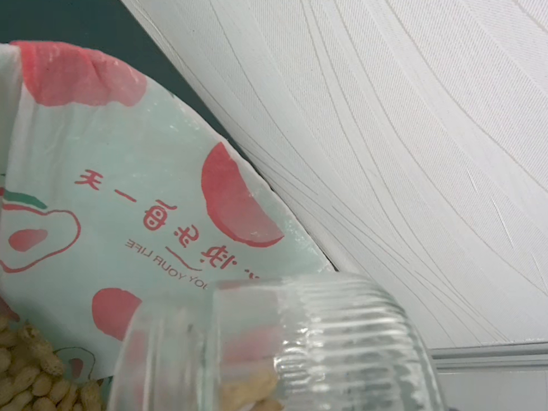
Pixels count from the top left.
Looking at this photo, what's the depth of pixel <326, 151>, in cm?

about 54 cm

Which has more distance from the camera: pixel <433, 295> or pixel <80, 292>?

pixel <433, 295>

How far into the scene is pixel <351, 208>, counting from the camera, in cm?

about 59 cm

